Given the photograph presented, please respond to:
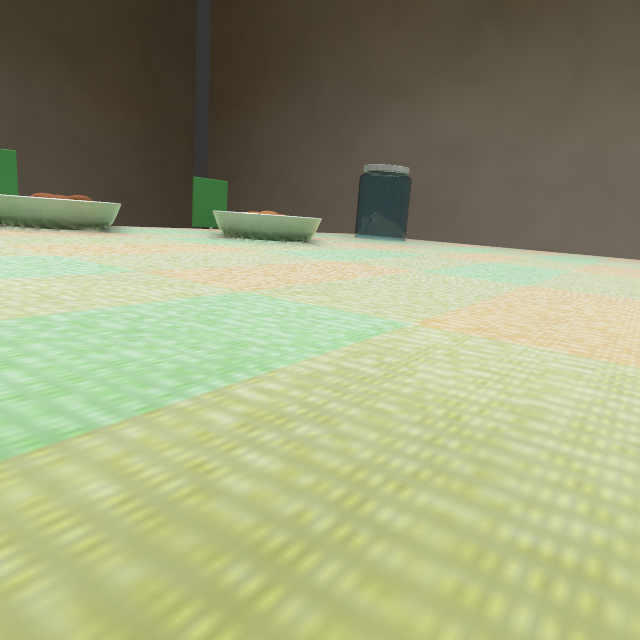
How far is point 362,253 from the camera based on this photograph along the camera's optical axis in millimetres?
888

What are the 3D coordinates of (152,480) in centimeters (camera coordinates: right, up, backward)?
(-3.5, -3.4, -10.3)

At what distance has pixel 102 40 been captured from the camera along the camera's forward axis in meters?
3.84

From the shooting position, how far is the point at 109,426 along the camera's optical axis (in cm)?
12.6

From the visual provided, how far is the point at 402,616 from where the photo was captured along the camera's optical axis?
2.83 inches

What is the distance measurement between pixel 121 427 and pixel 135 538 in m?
0.05

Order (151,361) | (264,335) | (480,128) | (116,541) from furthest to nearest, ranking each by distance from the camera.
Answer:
(480,128), (264,335), (151,361), (116,541)

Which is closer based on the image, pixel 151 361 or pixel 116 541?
pixel 116 541

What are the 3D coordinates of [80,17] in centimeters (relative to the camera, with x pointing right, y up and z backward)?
(-181.2, 228.9, -367.8)

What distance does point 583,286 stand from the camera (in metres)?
0.58

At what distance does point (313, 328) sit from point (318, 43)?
13.154ft

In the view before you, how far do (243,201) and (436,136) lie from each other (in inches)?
70.72

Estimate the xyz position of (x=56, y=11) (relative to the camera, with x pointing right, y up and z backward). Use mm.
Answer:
(-1916, 2243, -3534)

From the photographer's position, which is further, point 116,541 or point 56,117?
point 56,117

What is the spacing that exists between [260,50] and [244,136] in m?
0.68

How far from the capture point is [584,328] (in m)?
0.31

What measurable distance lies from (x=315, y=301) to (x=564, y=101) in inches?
122.94

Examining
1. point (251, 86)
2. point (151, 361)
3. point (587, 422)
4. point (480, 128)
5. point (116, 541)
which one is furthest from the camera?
point (251, 86)

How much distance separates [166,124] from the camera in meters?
4.46

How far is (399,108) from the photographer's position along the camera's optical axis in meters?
3.38

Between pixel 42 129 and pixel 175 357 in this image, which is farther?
pixel 42 129

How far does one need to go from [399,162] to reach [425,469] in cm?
355.2

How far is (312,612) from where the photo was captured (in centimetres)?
7.1
